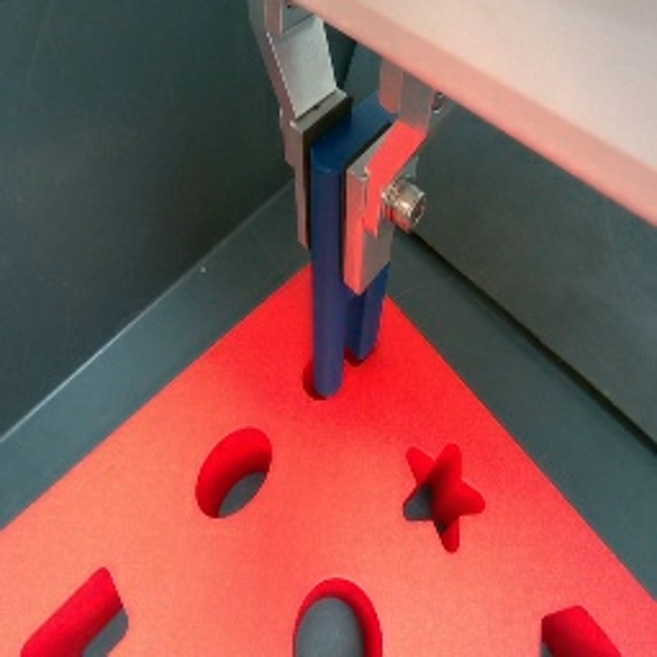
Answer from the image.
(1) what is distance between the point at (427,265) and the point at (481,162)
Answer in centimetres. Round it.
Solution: 6 centimetres
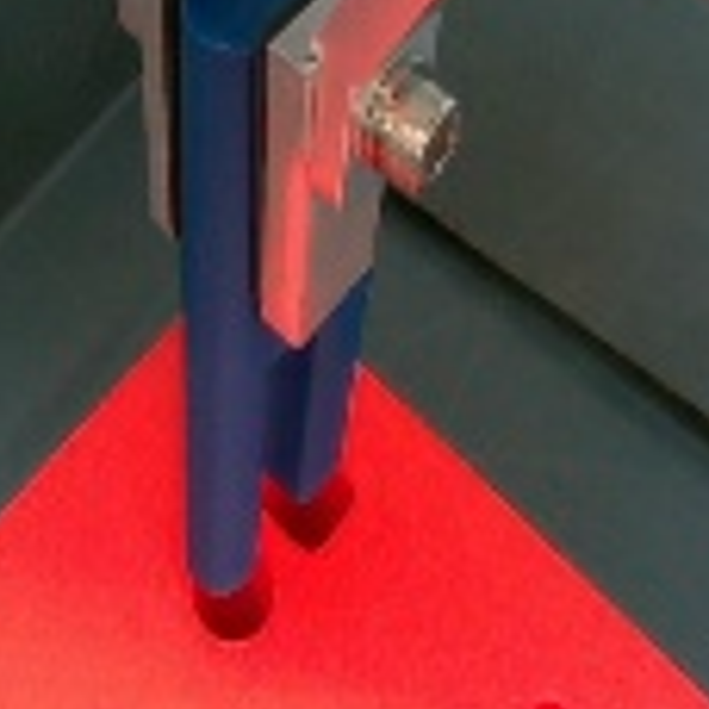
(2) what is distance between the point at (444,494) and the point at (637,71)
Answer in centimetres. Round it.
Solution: 13 centimetres
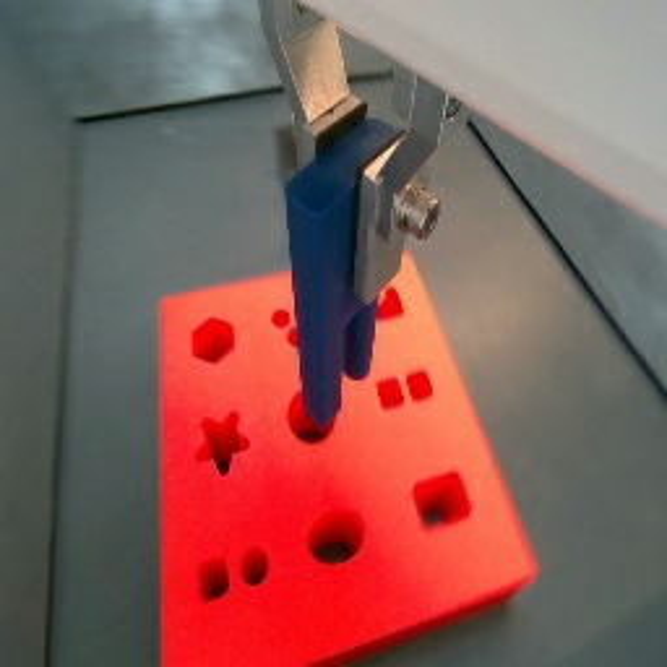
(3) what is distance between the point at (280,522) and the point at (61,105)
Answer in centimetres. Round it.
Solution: 53 centimetres
